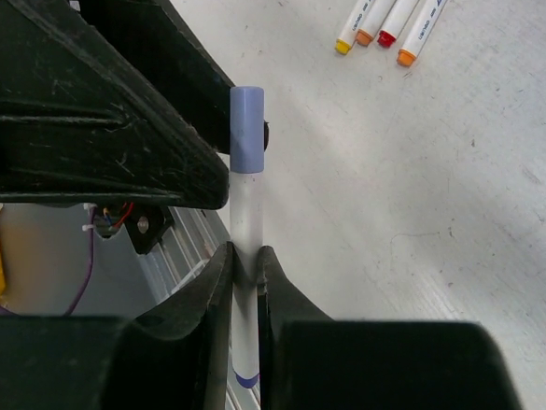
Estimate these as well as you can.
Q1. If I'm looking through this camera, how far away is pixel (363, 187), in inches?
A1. 10.8in

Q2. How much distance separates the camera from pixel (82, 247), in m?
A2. 0.524m

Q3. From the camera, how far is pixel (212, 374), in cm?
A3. 8.2cm

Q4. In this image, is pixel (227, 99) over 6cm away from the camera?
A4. yes

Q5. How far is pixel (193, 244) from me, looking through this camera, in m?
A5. 0.387m

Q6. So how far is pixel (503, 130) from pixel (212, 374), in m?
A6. 0.224m

